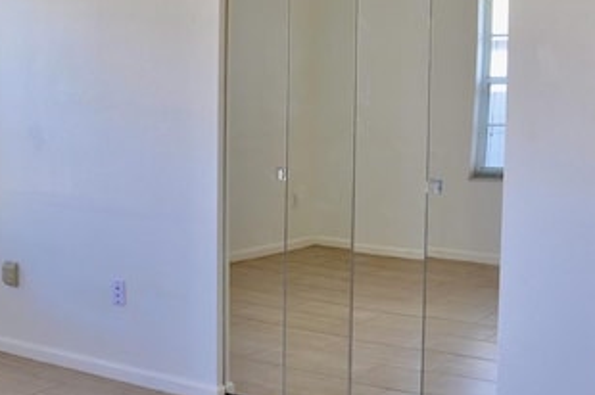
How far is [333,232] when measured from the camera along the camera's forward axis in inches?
143

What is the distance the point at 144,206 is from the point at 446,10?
64.7 inches

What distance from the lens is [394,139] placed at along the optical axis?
11.3ft

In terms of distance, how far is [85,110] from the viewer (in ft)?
13.9

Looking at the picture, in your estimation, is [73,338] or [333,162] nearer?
[333,162]

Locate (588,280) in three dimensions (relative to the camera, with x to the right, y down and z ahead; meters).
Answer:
(0.98, 0.28, 3.01)

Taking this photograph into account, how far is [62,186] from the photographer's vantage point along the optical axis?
4.38m

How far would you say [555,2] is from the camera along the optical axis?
9.75 ft

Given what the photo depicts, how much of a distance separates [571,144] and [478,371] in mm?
936

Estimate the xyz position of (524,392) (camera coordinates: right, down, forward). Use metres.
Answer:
(0.80, 0.68, 3.17)

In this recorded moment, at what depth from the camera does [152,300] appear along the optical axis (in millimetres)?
4118

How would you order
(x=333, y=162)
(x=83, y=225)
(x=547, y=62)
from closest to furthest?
(x=547, y=62) → (x=333, y=162) → (x=83, y=225)

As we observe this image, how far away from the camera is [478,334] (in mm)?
3332

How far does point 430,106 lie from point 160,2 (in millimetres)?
1333

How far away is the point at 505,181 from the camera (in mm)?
3143

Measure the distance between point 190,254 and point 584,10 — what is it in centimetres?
195

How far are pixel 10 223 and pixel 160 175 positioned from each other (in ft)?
3.40

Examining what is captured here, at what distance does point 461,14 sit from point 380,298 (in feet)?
3.76

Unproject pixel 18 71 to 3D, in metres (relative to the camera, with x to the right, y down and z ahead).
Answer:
(-1.34, -0.61, 4.48)

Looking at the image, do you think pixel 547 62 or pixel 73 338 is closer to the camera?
pixel 547 62

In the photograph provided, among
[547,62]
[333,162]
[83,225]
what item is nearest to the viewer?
[547,62]

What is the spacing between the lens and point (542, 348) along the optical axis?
3124 mm

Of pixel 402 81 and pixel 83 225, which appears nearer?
pixel 402 81
